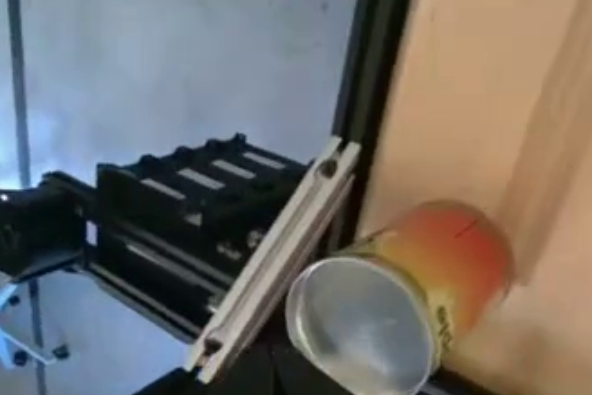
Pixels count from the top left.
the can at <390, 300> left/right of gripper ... Right.
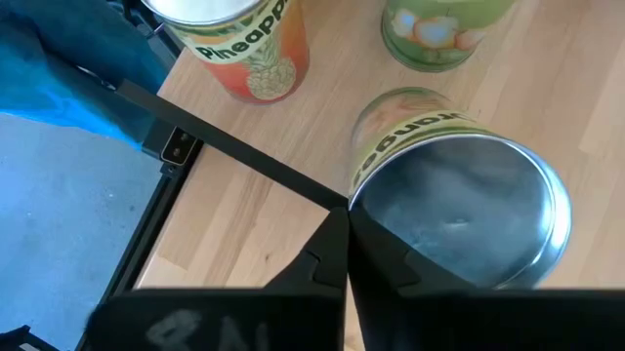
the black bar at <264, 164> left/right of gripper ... Left.
